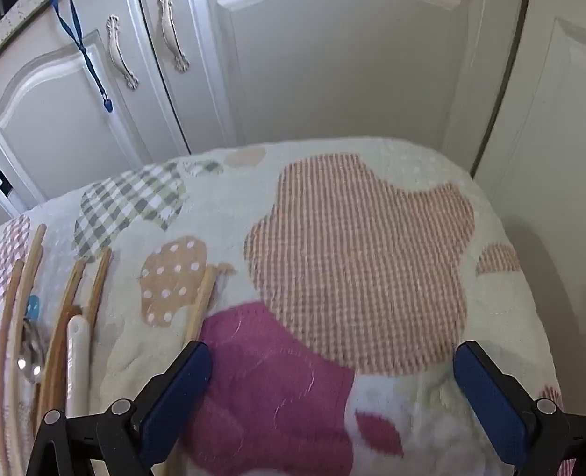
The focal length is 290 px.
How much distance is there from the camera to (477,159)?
1.281 feet

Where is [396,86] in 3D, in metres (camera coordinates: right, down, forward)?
(0.122, -0.194, 0.309)

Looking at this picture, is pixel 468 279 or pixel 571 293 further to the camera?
pixel 571 293

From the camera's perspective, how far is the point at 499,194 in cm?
34.6

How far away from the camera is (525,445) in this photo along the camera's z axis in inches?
1.59

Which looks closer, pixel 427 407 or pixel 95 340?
pixel 427 407

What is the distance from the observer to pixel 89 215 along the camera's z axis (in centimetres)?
17.9

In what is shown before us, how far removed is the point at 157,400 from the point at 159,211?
0.122m

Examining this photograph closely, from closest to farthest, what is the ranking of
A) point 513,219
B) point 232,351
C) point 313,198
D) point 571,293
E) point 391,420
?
point 391,420
point 232,351
point 313,198
point 571,293
point 513,219

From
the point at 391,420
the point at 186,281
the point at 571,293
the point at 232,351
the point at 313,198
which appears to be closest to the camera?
the point at 391,420

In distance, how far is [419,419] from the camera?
82 mm

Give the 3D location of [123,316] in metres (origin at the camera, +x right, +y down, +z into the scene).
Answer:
(-0.089, 0.038, 0.126)

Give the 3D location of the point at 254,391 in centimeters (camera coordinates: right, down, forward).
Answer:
(-1.6, 5.8, 9.9)

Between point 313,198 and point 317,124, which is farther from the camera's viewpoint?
point 317,124

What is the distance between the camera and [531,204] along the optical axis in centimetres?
27.1

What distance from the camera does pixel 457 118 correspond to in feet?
1.105

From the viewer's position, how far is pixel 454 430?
76 mm

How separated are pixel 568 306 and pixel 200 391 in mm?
351

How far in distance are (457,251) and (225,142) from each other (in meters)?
0.343

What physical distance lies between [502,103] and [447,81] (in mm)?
96

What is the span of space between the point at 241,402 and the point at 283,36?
332mm

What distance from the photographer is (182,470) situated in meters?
0.081

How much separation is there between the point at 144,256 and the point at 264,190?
78 mm
